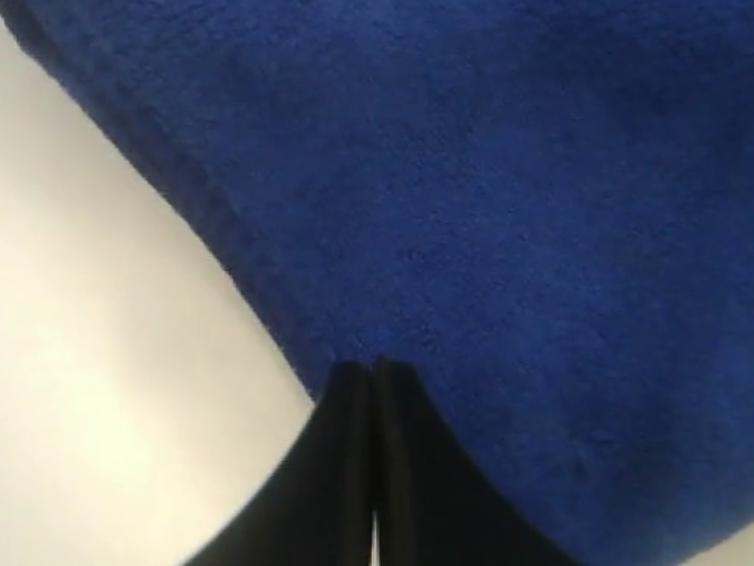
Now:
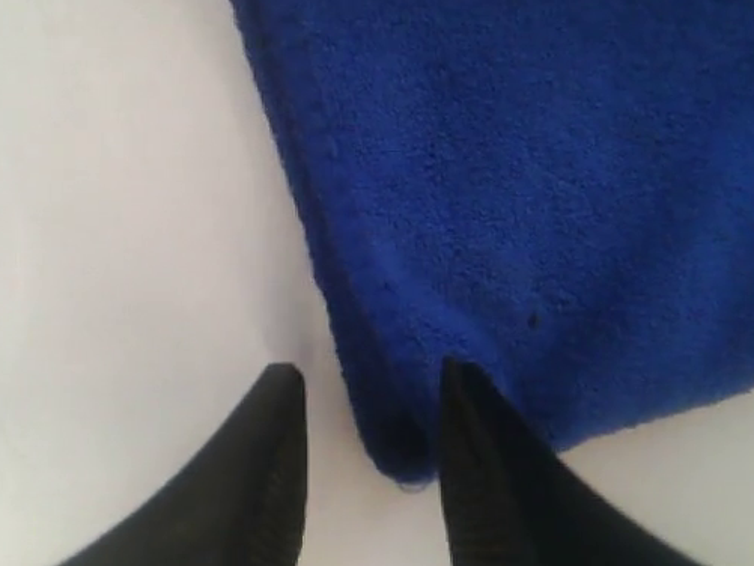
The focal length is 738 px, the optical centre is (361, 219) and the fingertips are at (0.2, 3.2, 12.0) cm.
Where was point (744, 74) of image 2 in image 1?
[716, 169]
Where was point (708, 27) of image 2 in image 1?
[660, 139]
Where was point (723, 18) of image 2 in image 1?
[673, 127]
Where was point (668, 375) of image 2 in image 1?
[736, 493]
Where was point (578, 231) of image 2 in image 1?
[595, 364]
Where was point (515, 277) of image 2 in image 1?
[544, 427]
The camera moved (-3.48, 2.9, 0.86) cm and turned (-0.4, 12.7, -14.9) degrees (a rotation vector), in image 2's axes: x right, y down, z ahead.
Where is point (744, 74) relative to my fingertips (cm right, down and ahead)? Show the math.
In image 1: (716, 169)
Lens distortion: small
Without the rotation = (716, 169) rotated by (0.4, -12.7, 14.9) degrees = (534, 234)
Parallax in x = 534 - 744 = -210 px
Pixels from centre = 534 - 361 = 173 px
Depth = (focal length · move right - pixels from centre · move ahead) / parallax = (738 · (-3.48) - 173 · 0.86) / (-210) = (-2568.24 - 148.78) / (-210) = -2717.02 / (-210) = 12.9 cm
Right of the camera = (x - centre x) · depth / focal length = (744 - 361) · 12.9 / 738 = 6.7 cm
Down from the camera = (y - centre y) · depth / focal length = (74 - 219) · 12.9 / 738 = -2.5 cm
Offset = (right, down, depth) - fingertips = (6.7, -2.5, 12.9) - (0.2, 3.2, 12.0) = (6.5, -5.7, 0.9) cm
Would closing now pinch that exact spot? no
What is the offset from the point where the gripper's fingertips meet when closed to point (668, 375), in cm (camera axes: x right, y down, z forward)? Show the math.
In image 1: (736, 493)
Lens distortion: small
Without the rotation = (736, 493) rotated by (0.4, -12.7, 14.9) degrees = (475, 529)
Parallax in x = 475 - 668 = -193 px
Pixels from centre = 475 - 361 = 114 px
Depth = (focal length · move right - pixels from centre · move ahead) / parallax = (738 · (-3.48) - 114 · 0.86) / (-193) = (-2568.24 - 98.04) / (-193) = -2666.28 / (-193) = 13.8 cm
Right of the camera = (x - centre x) · depth / focal length = (668 - 361) · 13.8 / 738 = 5.7 cm
Down from the camera = (y - centre y) · depth / focal length = (375 - 219) · 13.8 / 738 = 2.9 cm
Offset = (right, down, depth) - fingertips = (5.7, 2.9, 13.8) - (0.2, 3.2, 12.0) = (5.5, -0.3, 1.8) cm
Would closing now pinch that exact spot? no
